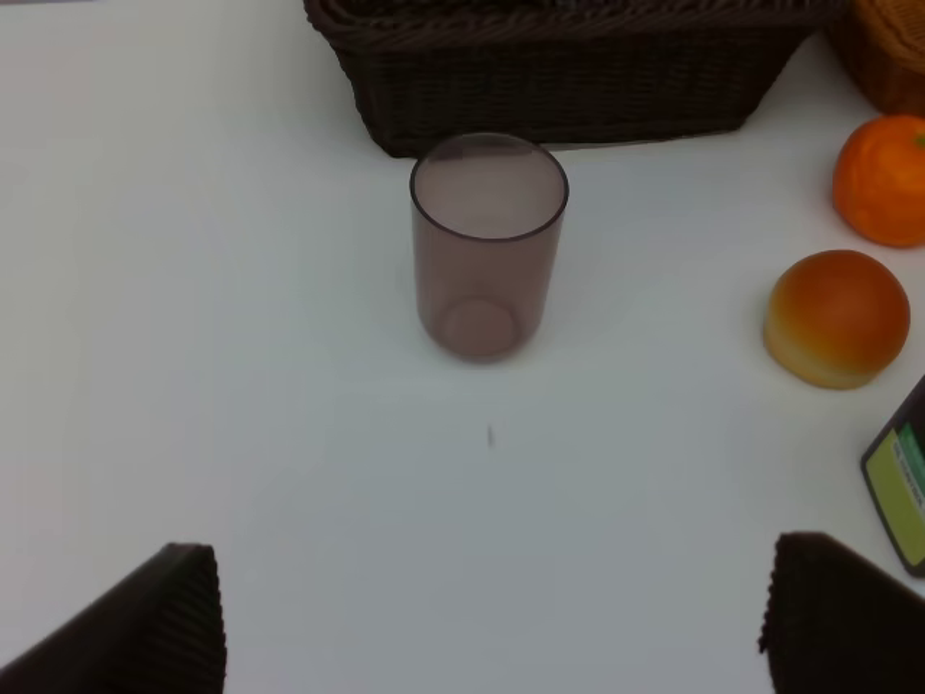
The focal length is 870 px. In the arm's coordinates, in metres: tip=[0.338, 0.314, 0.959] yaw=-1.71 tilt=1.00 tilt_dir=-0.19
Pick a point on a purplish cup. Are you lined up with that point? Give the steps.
Purplish cup: pixel (487, 245)
Going straight down, the gripper lands: below the image
Error right in the image ≈ 0.017 m
Error up in the image ≈ 0.190 m
Image right, in the arm's axes = (cos(yaw), sin(yaw)) = (cos(-1.71), sin(-1.71)) = (-0.139, -0.990)
Image up, in the arm's axes = (-sin(yaw), cos(yaw)) = (0.990, -0.139)
Move = error right × image right + error up × image up = 0.017 × (-0.139, -0.990) + 0.190 × (0.990, -0.139) = (0.186, -0.043) m
Target = tip + move = (0.338, 0.314) + (0.186, -0.043) = (0.524, 0.271) m
Length of the move = √(0.186² + (-0.043)²) = 0.191 m
Lined up (within 0.02 m)? 0.191 ≥ 0.02, so no
